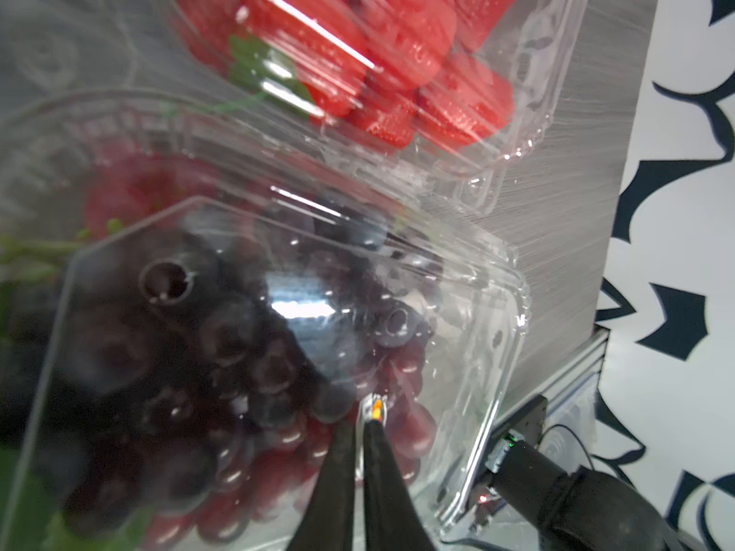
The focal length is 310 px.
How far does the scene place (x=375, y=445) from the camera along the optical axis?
0.081 m

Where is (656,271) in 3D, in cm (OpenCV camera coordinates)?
(43.3, -0.6, 48.1)

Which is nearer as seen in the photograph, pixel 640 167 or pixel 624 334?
pixel 640 167

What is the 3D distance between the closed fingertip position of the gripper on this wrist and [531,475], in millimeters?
302

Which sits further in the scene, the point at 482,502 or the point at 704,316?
the point at 704,316

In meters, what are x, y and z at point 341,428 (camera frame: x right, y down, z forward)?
(-0.008, 0.042, 0.091)

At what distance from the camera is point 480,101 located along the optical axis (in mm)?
130

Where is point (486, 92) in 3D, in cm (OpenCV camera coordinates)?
(5.1, -7.4, 13.2)

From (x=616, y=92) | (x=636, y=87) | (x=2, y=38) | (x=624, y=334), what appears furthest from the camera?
(x=624, y=334)

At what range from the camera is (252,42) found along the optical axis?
0.083 metres

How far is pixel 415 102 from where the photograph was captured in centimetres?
12.1

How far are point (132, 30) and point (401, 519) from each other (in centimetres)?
16.0

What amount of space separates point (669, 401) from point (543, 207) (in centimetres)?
42.9

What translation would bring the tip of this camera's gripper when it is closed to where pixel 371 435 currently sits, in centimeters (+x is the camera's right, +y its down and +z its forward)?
(0.5, -0.7, -1.2)

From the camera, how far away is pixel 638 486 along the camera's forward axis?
57.6 centimetres

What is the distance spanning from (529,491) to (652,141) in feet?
1.547

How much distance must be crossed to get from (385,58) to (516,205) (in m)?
0.225

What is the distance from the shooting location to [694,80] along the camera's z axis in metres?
0.404

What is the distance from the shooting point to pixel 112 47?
10.1cm

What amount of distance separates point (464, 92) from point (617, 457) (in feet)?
2.397

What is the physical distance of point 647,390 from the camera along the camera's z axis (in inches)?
20.80

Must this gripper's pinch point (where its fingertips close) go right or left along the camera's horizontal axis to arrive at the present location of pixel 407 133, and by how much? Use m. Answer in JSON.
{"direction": "right", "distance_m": 0.021}

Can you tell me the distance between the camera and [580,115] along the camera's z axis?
31.9cm

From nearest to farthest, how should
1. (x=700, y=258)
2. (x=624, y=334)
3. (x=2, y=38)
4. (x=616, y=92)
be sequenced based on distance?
(x=2, y=38) → (x=616, y=92) → (x=700, y=258) → (x=624, y=334)

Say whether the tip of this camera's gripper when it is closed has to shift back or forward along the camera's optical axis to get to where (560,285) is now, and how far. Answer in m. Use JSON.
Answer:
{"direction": "forward", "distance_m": 0.291}

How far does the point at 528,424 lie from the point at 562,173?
285mm

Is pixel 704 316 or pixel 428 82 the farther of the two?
pixel 704 316
